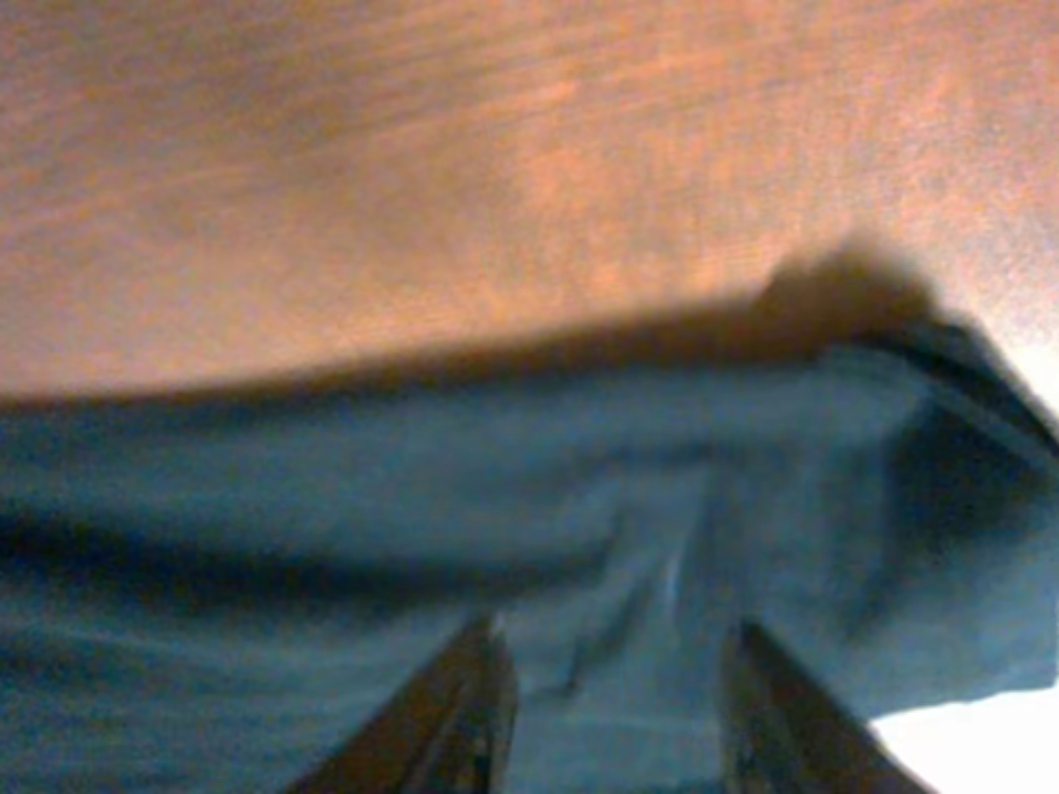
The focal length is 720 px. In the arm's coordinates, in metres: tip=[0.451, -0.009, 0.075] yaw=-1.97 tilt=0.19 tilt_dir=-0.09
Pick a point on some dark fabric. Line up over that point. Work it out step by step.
Dark fabric: at (201, 570)
Going straight down, the gripper lands at: (635, 449)
Offset right in the image ≈ -0.121 m
Offset up in the image ≈ -0.039 m
Image right, in the arm's axes = (cos(yaw), sin(yaw)) = (cos(-1.97), sin(-1.97)) = (-0.389, -0.921)
Image up, in the arm's axes = (-sin(yaw), cos(yaw)) = (0.921, -0.389)
Move = offset right × image right + offset up × image up = -0.121 × (-0.389, -0.921) + (-0.039) × (0.921, -0.389) = (0.011, 0.127) m
Goal = tip + move = (0.451, -0.009) + (0.011, 0.127) = (0.462, 0.118) m
Length of the move = √(0.011² + 0.127²) = 0.127 m
Lined up before the move (within 0.02 m)? 0.127 ≥ 0.02, so no
